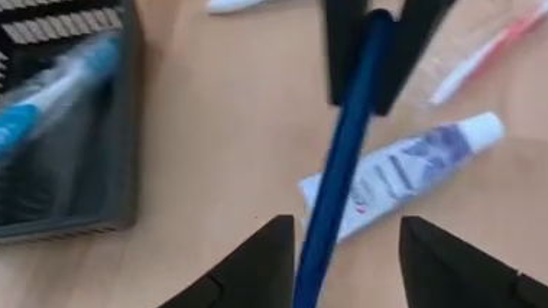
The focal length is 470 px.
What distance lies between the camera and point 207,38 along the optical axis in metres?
0.291

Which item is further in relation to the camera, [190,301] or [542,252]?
[542,252]

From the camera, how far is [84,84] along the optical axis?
26.3cm

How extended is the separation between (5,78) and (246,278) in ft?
0.904

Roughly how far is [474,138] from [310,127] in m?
0.085

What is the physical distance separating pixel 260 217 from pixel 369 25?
121 mm

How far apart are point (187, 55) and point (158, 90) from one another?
28 mm

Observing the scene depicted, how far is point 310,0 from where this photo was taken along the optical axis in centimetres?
29.3

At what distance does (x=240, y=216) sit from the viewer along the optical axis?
237mm

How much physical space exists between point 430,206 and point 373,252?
1.43 inches

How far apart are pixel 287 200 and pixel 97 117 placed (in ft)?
0.397

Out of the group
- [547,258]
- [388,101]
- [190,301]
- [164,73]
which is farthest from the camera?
[164,73]

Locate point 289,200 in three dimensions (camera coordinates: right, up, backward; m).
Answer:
(0.008, -0.023, -0.237)

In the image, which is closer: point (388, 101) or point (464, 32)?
point (388, 101)

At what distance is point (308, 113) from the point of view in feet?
0.844

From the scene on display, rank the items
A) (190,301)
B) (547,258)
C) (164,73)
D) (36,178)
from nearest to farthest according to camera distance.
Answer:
(190,301)
(547,258)
(36,178)
(164,73)

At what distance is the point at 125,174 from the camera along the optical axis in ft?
0.723

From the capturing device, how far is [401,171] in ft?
0.716

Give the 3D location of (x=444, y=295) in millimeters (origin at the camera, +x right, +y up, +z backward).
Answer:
(29, -24, -77)

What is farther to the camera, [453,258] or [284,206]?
[284,206]

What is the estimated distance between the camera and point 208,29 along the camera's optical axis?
0.967 ft

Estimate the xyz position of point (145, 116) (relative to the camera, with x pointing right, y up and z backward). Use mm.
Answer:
(-73, 21, -273)

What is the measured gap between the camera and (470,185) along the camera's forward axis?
0.739 feet
